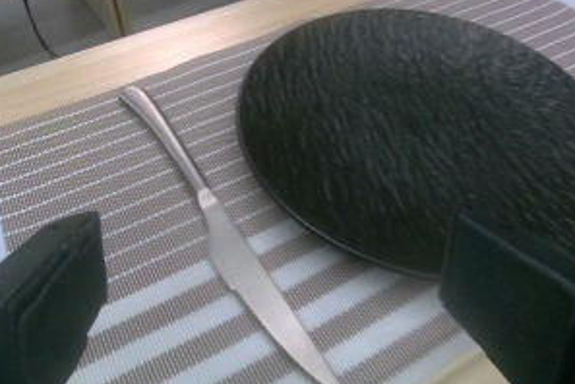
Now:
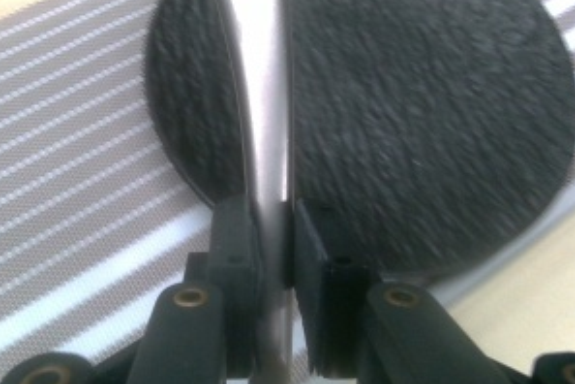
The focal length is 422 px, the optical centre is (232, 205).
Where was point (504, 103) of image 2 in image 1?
[548, 152]
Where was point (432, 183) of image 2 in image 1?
[489, 212]
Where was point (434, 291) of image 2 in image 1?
hidden
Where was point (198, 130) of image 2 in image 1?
[279, 161]
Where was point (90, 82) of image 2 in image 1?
[186, 131]
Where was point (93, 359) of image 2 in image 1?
[179, 348]
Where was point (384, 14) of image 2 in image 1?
[432, 86]
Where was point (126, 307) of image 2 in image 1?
[211, 305]
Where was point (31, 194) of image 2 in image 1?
[134, 211]
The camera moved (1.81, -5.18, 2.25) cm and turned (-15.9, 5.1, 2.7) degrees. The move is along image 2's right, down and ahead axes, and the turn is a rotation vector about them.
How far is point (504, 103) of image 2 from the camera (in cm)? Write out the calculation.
Same point in image 1: (548, 152)
Lens distortion: small
Corrected for the turn = (548, 152) rotated by (15.9, -5.1, -2.7) degrees = (509, 18)
Shift in y = 18 - 103 = -85 px
Pixels from centre = 18 - 205 = -187 px
Depth = (focal length · move down - pixels from centre · move ahead) / shift = (422 · (-5.18) - (-187) · 2.25) / (-85) = (-2185.96 - (-420.75)) / (-85) = -1765.21 / (-85) = 20.8 cm
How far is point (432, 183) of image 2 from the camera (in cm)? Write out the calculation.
Same point in image 1: (489, 212)
Lens distortion: small
Corrected for the turn = (489, 212) rotated by (15.9, -5.1, -2.7) degrees = (446, 84)
Shift in y = 84 - 183 = -99 px
Pixels from centre = 84 - 205 = -121 px
Depth = (focal length · move down - pixels from centre · move ahead) / shift = (422 · (-5.18) - (-121) · 2.25) / (-99) = (-2185.96 - (-272.25)) / (-99) = -1913.71 / (-99) = 19.3 cm
